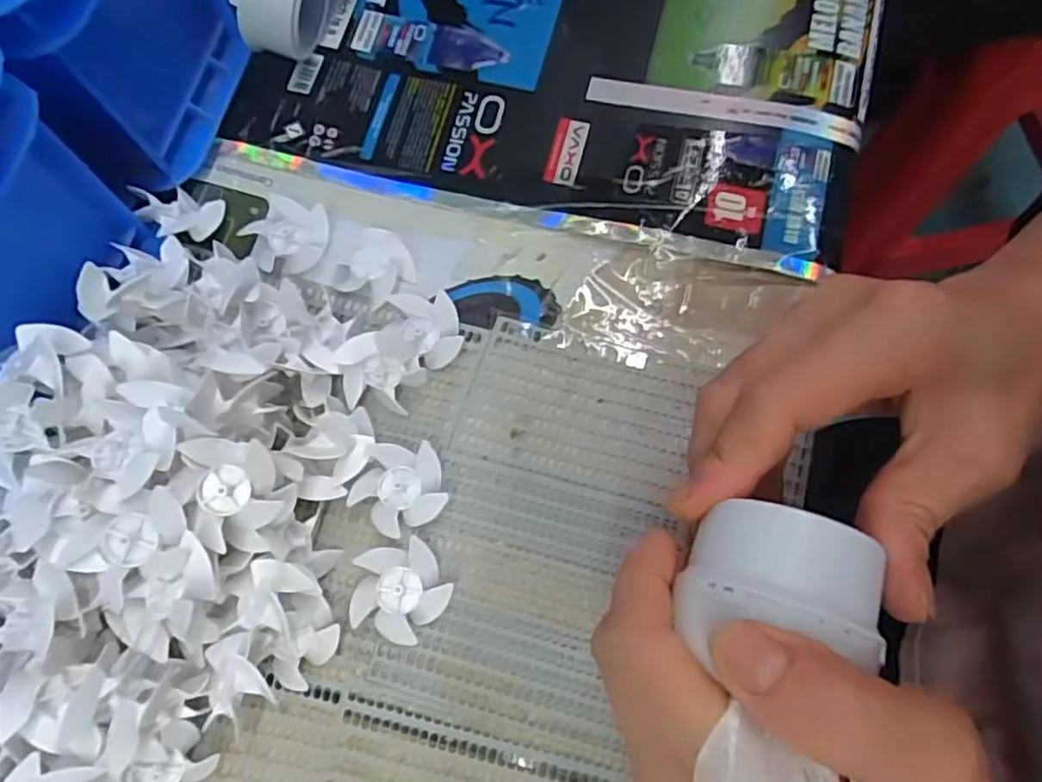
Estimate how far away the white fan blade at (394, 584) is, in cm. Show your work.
Edge pixels: (412, 535), (411, 646)
True span ≈ 4.5 cm
Apparent span = √((412 − 411)² + (646 − 535)²) = 111 px
Focal length ≈ 680 px
Depth = focal length × true span ÷ apparent span = 680 × 4.5 ÷ 111 = 27.6 cm
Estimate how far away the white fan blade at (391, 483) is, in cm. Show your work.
Edge pixels: (346, 497), (448, 497)
True span ≈ 4.3 cm
Apparent span = 448 − 346 = 102 px
Depth = focal length × true span ÷ apparent span = 680 × 4.3 ÷ 102 = 28.7 cm
